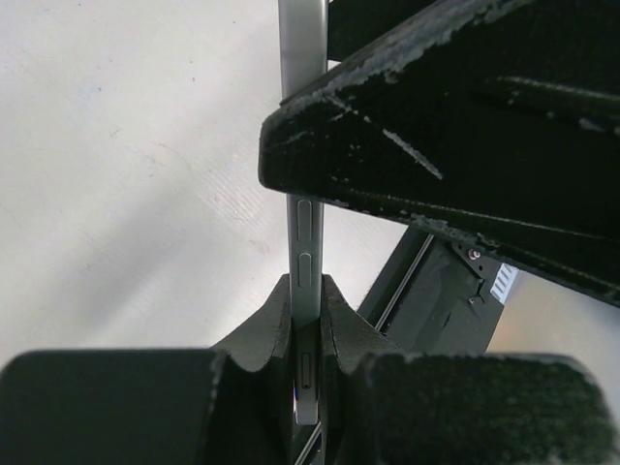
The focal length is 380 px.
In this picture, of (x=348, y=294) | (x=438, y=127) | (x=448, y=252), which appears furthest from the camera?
(x=448, y=252)

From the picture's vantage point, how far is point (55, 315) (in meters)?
0.27

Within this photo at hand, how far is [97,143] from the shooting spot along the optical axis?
29.7 cm

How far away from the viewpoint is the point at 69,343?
0.889 ft

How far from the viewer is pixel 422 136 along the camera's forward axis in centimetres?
6.2

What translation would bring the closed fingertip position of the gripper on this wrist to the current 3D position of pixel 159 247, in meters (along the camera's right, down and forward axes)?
(-0.122, -0.010, 0.158)

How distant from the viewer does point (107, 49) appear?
310 millimetres

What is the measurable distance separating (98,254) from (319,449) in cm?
25.3

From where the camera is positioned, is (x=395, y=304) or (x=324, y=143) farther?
(x=395, y=304)

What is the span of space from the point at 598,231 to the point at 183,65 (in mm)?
353

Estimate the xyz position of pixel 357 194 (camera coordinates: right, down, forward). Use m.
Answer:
(0.009, -0.008, 0.071)

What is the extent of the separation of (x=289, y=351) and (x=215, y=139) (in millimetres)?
291

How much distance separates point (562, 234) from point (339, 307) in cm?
5.8

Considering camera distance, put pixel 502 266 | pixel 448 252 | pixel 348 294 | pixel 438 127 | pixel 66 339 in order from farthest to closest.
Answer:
pixel 502 266 → pixel 448 252 → pixel 348 294 → pixel 66 339 → pixel 438 127

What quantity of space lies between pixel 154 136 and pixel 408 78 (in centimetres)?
30.3

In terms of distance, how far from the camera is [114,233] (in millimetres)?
294

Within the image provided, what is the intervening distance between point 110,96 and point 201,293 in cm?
17.6

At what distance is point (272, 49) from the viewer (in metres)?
0.38

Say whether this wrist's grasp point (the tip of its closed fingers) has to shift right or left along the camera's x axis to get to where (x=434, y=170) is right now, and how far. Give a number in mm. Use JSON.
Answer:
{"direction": "right", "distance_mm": 22}

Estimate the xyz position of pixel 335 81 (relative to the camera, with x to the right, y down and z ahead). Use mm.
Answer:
(4, -27, 65)

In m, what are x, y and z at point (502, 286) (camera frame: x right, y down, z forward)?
(0.240, 0.060, 0.476)

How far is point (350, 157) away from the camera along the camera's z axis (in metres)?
0.07

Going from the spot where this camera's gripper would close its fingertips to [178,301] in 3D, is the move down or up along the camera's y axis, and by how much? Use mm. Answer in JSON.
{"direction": "down", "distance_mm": 34}

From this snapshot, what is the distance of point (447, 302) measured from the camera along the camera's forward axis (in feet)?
1.42

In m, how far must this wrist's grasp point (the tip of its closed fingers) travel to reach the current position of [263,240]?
0.20

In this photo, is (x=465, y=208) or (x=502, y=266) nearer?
(x=465, y=208)
